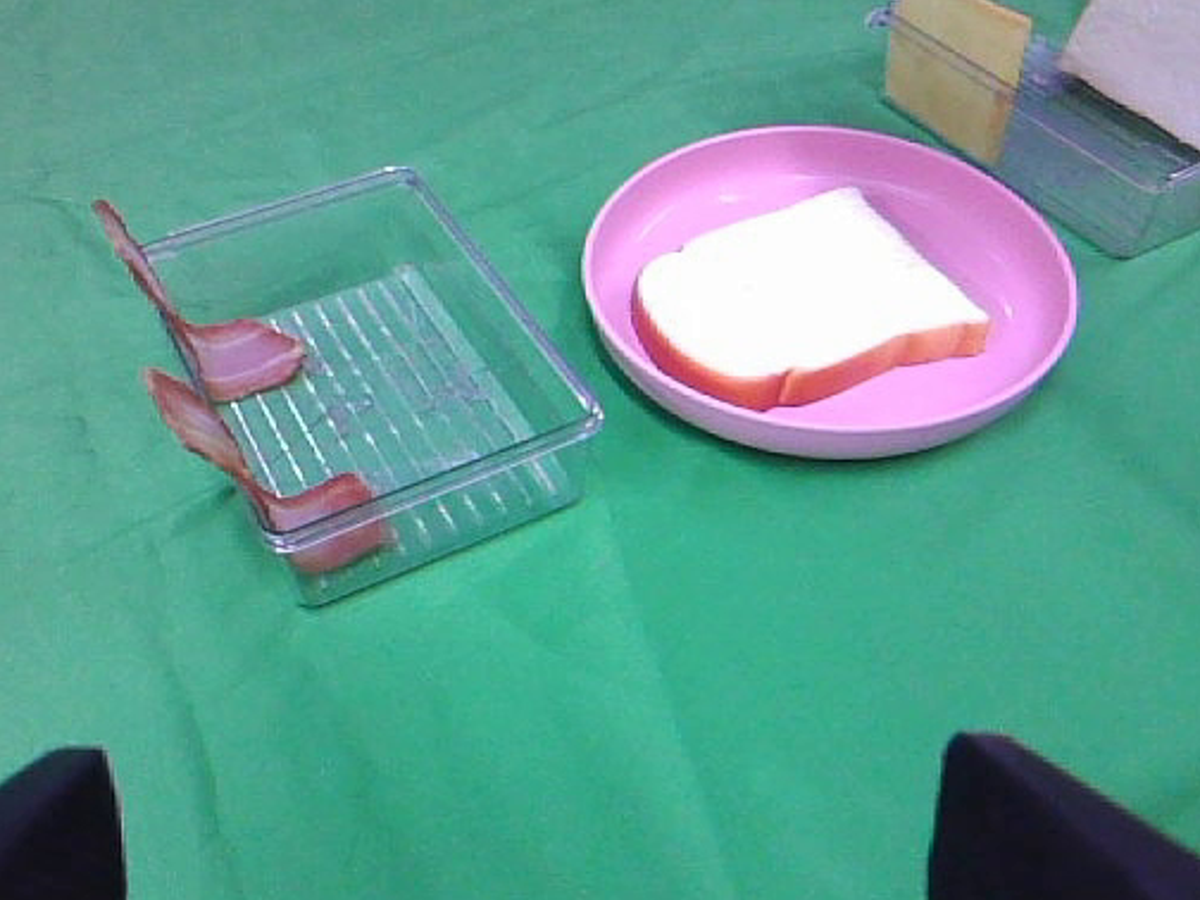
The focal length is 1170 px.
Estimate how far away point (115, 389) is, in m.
0.524
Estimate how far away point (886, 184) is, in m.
0.575
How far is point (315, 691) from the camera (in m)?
0.418
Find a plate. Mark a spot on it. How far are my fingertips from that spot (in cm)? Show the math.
Where the fingertips would meet: at (523, 823), depth: about 12.1 cm
Plate: at (982, 234), depth: about 54.8 cm
Forward = object depth - fingertip depth = 54.8 - 12.1 = 42.7 cm
Right of the fingertips: about 21.2 cm
Down from the fingertips: about -16.1 cm
Straight-line distance = sqrt(forward^2 + right^2 + down^2) = sqrt(42.7^2 + 21.2^2 + (-16.1)^2) = 50.3 cm
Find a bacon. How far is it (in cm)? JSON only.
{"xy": [186, 413], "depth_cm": 39.3}
